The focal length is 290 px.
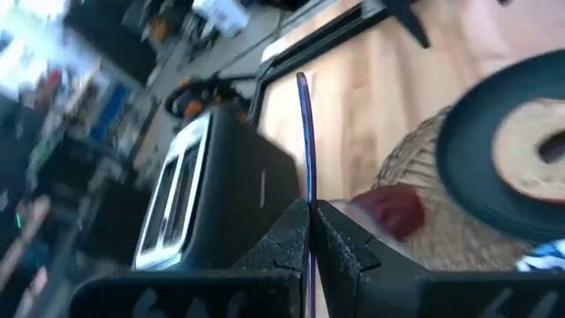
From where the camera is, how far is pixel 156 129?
13.319 ft

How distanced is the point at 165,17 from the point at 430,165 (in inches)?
203.91

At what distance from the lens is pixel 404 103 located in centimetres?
41.4

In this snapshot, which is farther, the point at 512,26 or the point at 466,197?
the point at 512,26

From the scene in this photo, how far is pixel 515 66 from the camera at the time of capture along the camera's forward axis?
30.2 cm

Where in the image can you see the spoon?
(308, 133)

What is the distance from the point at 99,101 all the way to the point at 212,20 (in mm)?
1930

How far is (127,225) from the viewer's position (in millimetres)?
2332

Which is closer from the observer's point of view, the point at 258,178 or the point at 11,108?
the point at 258,178

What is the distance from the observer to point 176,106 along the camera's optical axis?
7.587 ft

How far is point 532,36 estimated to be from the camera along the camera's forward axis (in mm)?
338

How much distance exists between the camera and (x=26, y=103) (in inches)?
112.29

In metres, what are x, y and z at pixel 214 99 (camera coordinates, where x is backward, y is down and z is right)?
(-2.188, -0.477, -0.545)

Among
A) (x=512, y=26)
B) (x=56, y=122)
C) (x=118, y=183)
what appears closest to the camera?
(x=512, y=26)

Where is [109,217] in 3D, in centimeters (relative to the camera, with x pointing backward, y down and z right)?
(-223.9, 44.2, -139.2)

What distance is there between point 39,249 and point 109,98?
242.8 centimetres

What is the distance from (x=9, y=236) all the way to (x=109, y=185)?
28.64 inches

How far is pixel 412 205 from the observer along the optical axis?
11.39 inches
